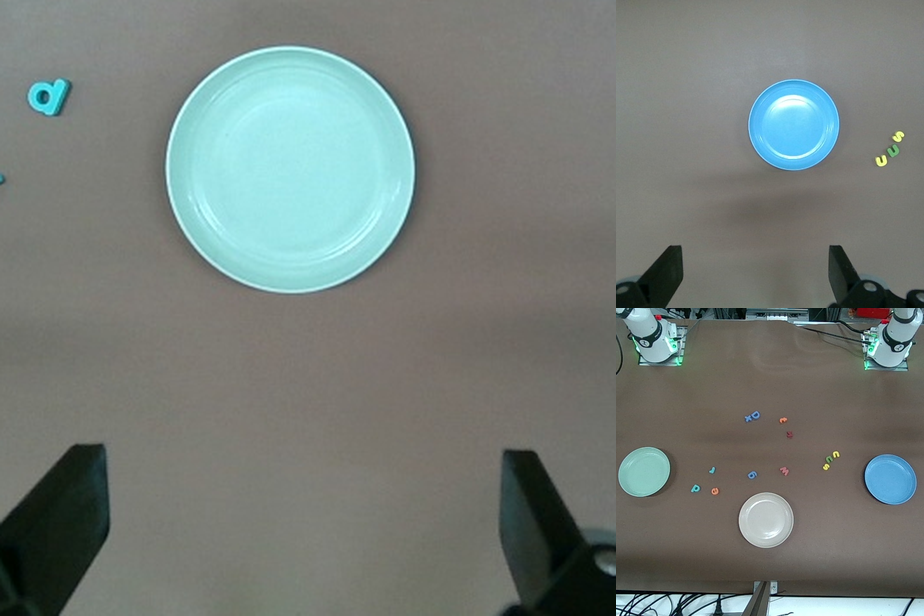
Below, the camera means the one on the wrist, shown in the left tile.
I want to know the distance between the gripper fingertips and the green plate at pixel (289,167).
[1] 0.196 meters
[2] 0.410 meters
2

